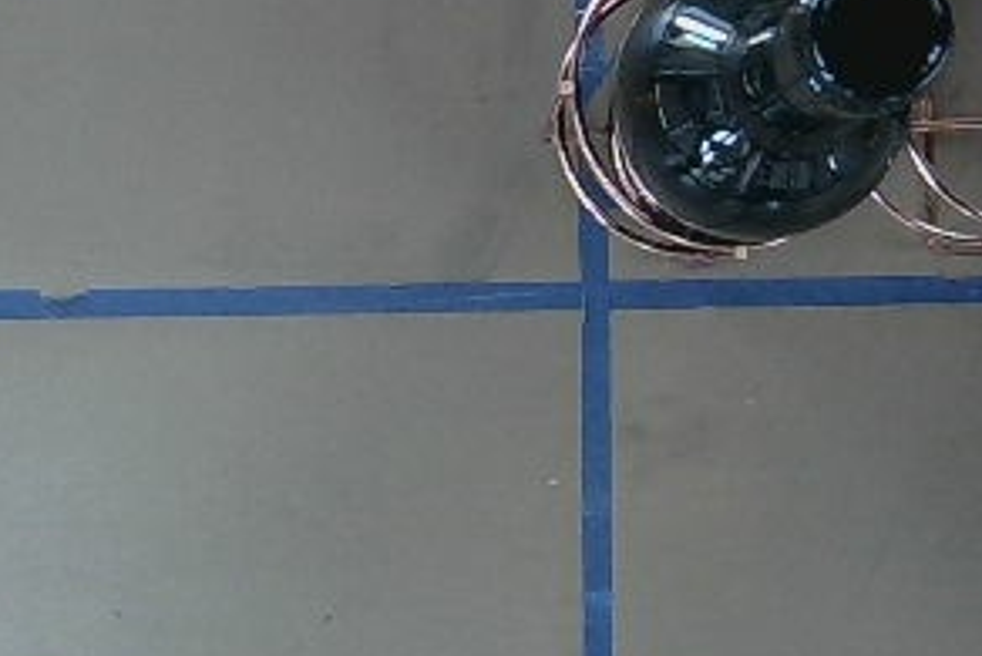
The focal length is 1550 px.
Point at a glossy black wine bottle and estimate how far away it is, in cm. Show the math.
Location: (791, 153)
Edge pixels: (642, 15), (893, 151)
Apparent span = sqrt((893 - 642)^2 + (151 - 15)^2) = 285 px
Physical span ≈ 6.9 cm
Depth = focal length * physical span / apparent span = 1550 * 6.9 / 285 = 37.5 cm
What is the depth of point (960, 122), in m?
0.528
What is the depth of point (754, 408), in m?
0.532
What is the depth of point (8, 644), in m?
0.534
